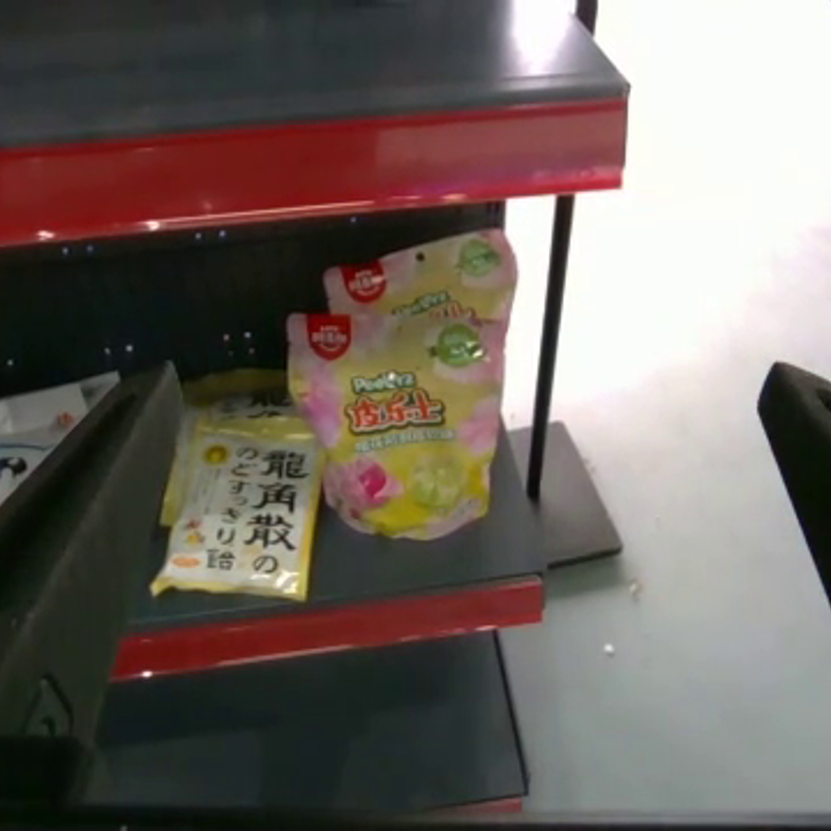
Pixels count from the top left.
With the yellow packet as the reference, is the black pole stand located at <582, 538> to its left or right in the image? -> right
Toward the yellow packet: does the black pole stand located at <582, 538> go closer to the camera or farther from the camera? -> closer
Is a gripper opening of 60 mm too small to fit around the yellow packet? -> yes
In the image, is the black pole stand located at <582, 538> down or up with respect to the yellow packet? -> down
